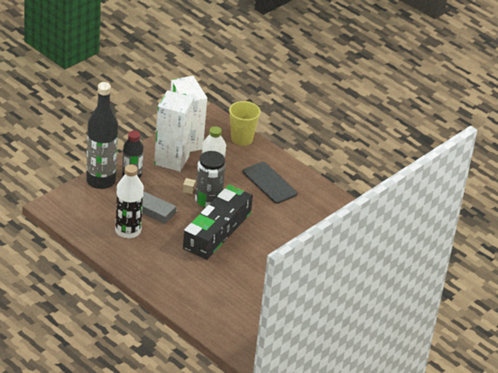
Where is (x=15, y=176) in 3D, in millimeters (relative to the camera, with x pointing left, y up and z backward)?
(793, 33, -5775)

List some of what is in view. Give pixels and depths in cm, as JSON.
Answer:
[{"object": "box", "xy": [217, 221], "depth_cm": 418.9}, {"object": "cup", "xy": [243, 122], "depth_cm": 446.8}]

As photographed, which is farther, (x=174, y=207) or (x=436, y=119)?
(x=436, y=119)

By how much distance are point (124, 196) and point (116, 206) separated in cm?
6.1

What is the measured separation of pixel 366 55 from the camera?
6.499 meters

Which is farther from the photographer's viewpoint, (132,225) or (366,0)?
(366,0)

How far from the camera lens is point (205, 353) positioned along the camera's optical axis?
3955mm

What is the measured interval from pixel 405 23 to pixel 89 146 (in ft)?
8.769

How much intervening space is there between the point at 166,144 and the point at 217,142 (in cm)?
14.5

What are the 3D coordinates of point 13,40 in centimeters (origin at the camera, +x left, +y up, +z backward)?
(88.5, 54.8, -638.0)

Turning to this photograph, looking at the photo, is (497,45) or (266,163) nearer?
(266,163)

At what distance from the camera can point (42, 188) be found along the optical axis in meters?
5.740

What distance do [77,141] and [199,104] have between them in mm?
1623

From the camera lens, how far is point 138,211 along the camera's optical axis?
13.676 feet

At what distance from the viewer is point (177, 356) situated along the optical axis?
5189 millimetres

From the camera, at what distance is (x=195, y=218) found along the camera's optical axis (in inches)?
165.00

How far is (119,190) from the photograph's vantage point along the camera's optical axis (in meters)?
4.132

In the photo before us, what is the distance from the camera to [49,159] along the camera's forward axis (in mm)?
5860
